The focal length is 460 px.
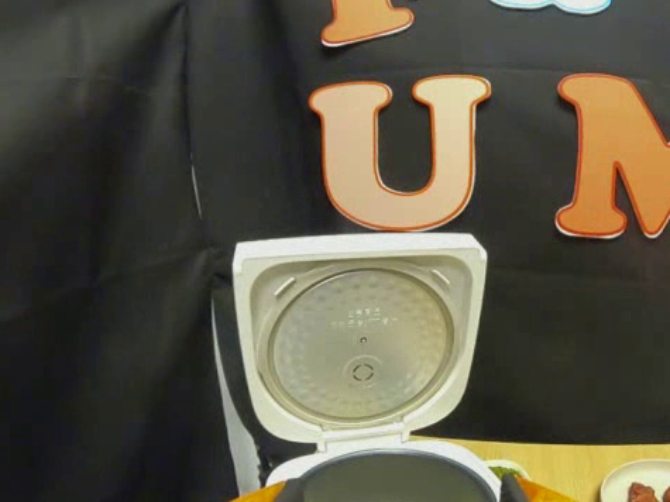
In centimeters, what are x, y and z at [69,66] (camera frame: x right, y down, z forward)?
(-47.7, -38.4, 63.9)

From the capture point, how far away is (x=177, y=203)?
37.04 inches

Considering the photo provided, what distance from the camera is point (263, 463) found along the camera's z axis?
1.108 metres

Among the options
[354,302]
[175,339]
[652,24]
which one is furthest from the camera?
[175,339]

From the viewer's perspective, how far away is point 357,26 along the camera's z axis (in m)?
0.797

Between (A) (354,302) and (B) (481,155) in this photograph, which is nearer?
(A) (354,302)

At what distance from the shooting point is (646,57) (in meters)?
0.569

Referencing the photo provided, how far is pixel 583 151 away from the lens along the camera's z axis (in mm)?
640

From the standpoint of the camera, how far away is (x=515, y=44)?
0.670 meters

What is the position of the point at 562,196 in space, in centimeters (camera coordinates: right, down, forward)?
(36.6, -11.1, 66.7)

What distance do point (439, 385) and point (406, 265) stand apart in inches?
6.35

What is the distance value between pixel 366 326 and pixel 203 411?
703 mm

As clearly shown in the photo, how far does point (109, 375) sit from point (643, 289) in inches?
37.28

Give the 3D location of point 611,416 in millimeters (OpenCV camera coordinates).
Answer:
(501, 334, 654)

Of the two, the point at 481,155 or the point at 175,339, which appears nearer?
the point at 481,155

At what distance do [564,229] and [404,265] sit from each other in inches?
16.13

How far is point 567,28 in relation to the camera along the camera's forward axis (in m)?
0.625

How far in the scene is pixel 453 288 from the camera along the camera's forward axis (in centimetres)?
42.1

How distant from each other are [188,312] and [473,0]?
3.013 ft

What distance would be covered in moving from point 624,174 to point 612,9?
361 mm

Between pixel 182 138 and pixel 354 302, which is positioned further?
pixel 182 138

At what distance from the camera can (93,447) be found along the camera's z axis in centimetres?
63.7

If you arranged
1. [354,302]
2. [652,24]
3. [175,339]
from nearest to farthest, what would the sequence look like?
[354,302], [652,24], [175,339]
